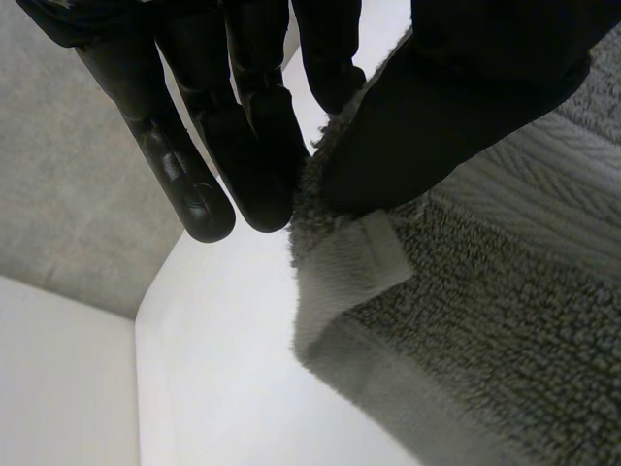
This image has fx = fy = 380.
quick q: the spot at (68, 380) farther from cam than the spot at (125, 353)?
No
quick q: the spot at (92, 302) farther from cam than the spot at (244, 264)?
Yes
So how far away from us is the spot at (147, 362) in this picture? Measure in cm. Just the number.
51.3
